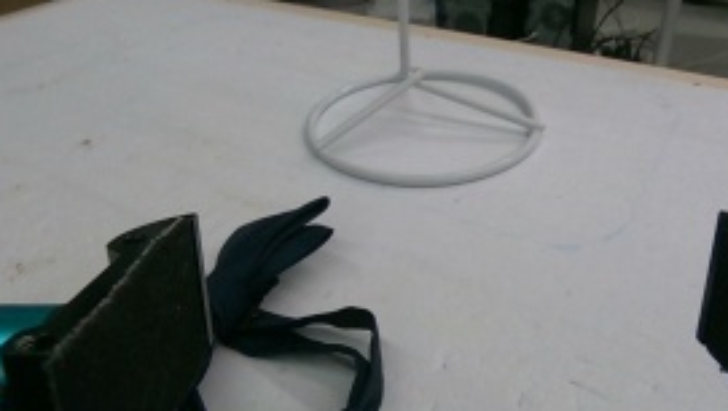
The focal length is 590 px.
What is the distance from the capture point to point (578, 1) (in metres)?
1.624

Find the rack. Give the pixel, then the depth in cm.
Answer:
(423,132), 33.9 cm

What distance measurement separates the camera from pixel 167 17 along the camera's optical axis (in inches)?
21.95

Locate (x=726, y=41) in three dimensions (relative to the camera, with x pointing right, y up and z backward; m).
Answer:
(1.339, 0.606, -2.094)

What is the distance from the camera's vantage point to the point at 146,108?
0.393m

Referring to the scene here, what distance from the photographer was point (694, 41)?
2.115 meters

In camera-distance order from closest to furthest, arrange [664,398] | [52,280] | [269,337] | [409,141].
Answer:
[664,398], [269,337], [52,280], [409,141]

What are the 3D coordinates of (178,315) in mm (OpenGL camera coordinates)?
(-27, -16, -88)

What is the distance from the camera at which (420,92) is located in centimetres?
38.2

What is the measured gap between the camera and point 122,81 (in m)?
0.433

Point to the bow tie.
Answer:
(269, 264)

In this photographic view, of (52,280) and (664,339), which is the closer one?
(664,339)

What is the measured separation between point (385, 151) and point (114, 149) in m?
0.160

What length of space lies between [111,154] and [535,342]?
0.852 ft

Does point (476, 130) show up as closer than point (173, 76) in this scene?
Yes

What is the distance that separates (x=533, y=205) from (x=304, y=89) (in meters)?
0.192

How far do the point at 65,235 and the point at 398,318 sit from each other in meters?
0.167

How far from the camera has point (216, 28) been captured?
51.9 cm

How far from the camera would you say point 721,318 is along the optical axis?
0.299ft
